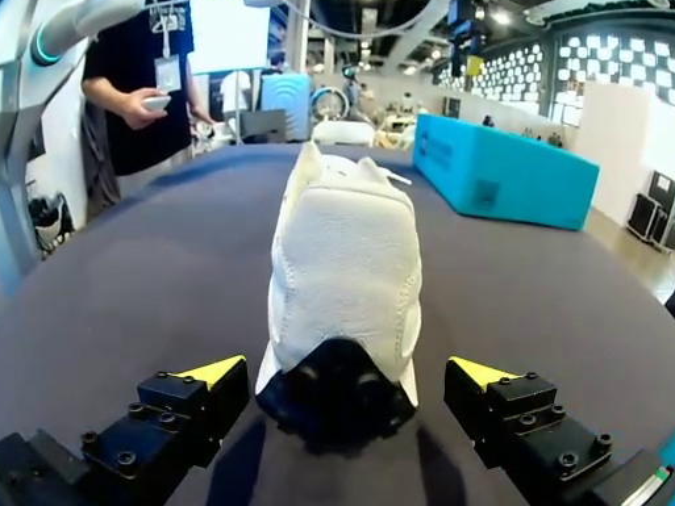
the surface at (520, 218) depth value: 0.39 m
the surface at (528, 293) depth value: 0.23 m
the surface at (166, 235) depth value: 0.31 m
